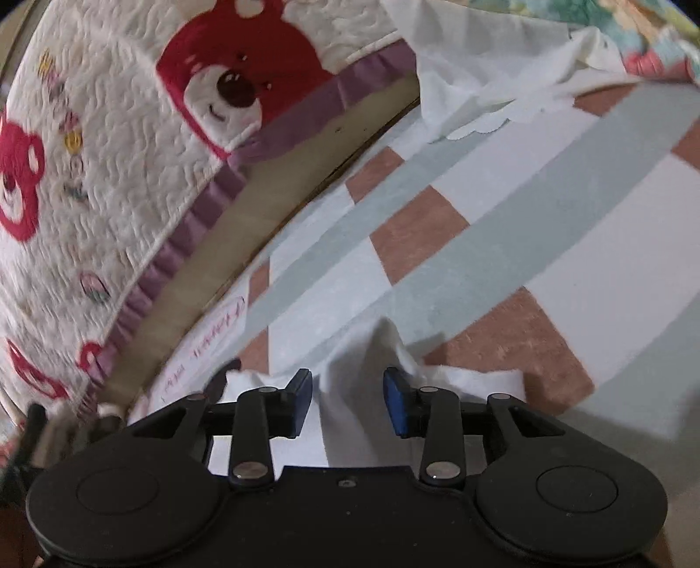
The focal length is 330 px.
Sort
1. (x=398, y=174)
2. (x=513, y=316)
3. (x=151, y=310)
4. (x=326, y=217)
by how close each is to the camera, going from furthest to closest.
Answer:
(x=151, y=310) → (x=326, y=217) → (x=398, y=174) → (x=513, y=316)

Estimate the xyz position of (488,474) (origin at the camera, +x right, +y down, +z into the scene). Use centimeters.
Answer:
(2.8, 3.4, 5.3)

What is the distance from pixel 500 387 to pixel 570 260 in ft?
0.241

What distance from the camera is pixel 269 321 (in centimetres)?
32.4

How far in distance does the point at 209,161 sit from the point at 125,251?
8.25 inches

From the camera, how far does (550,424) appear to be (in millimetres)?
70

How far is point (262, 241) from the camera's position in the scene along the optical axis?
1.508ft

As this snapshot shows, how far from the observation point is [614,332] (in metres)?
0.104

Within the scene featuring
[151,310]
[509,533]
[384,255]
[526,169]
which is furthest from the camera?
[151,310]

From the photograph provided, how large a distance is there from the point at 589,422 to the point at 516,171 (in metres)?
0.166

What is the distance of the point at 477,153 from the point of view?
0.224m

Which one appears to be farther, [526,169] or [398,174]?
[398,174]

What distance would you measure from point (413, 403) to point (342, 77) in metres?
0.371

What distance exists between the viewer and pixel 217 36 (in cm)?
24.6

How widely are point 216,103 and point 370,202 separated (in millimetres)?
205

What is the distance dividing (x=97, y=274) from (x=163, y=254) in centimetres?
14.8

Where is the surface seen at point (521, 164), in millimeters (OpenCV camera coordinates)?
(119, -95, 186)

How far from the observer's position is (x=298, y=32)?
0.273m

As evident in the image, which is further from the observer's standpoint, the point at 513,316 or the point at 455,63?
the point at 455,63

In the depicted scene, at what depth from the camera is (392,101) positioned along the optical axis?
13.80 inches

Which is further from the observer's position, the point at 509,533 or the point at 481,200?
the point at 481,200

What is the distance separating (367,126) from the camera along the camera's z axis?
0.371 m

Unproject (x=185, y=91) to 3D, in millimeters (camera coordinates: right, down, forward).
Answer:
(-177, -231, 268)
